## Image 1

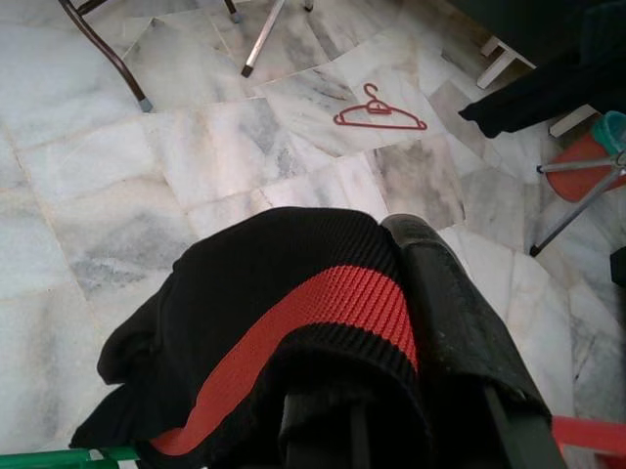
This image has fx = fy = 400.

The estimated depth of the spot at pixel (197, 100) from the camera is 101.6 cm.
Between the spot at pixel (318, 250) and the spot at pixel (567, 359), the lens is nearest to the spot at pixel (318, 250).
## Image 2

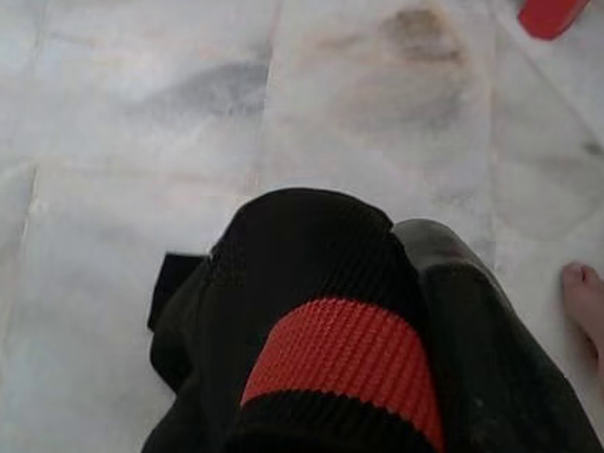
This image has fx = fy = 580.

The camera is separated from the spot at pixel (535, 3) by 81.9 cm.
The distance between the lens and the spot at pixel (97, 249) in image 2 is 68.3 cm.
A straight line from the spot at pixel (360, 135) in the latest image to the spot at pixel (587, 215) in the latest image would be 32.9 cm long.
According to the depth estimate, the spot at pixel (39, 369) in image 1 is 66.7 cm from the camera.
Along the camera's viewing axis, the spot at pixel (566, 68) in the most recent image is 84.8 cm out.
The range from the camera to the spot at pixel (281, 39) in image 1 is 124.5 cm.
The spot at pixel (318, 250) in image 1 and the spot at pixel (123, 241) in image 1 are 83.4 cm apart.
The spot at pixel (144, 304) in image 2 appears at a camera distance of 67.0 cm.
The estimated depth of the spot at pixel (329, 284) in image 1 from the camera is 6.3 cm.
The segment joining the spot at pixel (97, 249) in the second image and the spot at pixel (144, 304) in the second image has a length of 8.9 cm.
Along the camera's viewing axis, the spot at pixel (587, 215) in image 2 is 78.4 cm out.
